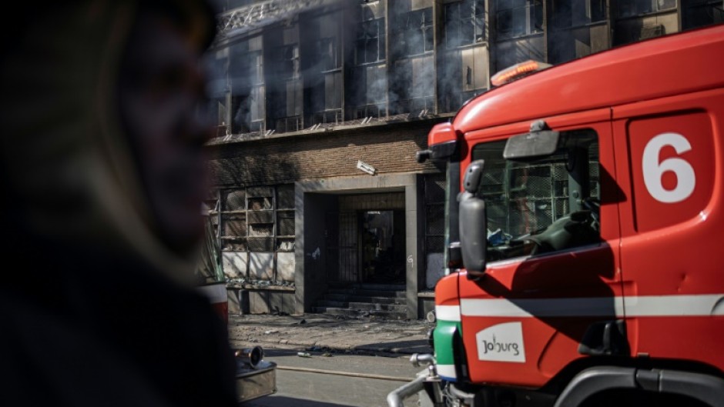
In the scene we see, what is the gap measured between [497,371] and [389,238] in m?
14.6

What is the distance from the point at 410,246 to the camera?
1612 centimetres

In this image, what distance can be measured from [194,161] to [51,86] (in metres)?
0.24

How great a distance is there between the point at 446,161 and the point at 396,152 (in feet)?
38.9

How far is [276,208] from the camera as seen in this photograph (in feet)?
61.1

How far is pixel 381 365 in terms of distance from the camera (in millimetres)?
10609

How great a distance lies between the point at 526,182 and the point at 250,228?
615 inches

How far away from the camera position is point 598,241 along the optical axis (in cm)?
380

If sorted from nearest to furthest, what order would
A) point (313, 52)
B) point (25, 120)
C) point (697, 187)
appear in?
1. point (25, 120)
2. point (697, 187)
3. point (313, 52)

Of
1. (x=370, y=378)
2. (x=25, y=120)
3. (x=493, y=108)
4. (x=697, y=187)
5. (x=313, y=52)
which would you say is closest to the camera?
(x=25, y=120)

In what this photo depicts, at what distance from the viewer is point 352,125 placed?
1702 cm

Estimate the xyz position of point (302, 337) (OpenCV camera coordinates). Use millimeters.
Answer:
(-1312, 2946, 14094)

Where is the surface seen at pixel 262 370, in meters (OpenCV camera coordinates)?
(-0.83, 1.39, 5.34)

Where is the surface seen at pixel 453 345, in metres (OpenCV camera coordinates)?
(0.61, 0.94, 4.25)

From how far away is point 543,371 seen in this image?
386cm

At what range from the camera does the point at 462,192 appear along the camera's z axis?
431 centimetres

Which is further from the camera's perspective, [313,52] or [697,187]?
[313,52]

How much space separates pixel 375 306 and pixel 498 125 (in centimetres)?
1320

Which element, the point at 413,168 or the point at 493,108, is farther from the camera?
the point at 413,168

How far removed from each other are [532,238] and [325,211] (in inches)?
569

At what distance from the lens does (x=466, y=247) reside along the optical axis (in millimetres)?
3988

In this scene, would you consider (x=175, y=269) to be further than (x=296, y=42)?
No

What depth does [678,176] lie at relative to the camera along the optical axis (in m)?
3.56
